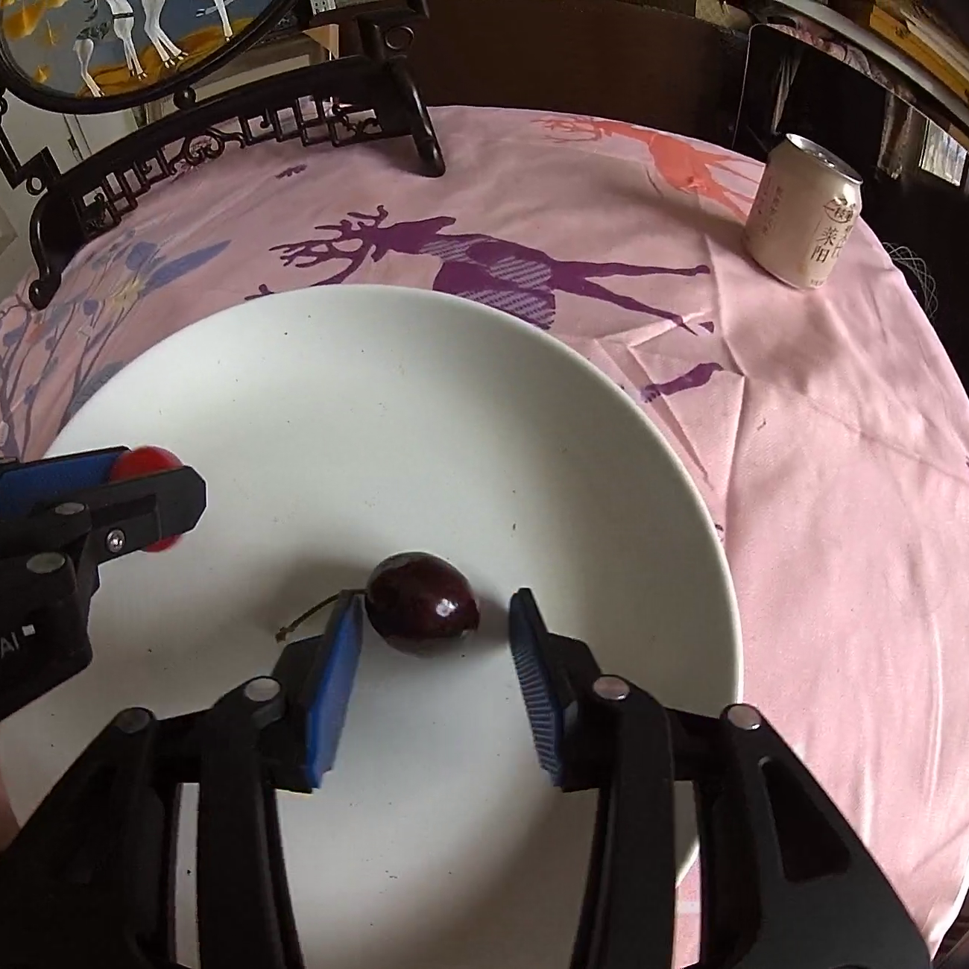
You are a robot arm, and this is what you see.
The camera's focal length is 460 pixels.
the white oval plate range from camera: 16 cm.
the dark cherry at column 417, row 600 real width: 3 cm.
sensor-to-dark cherry at column 417, row 600 distance: 11 cm.
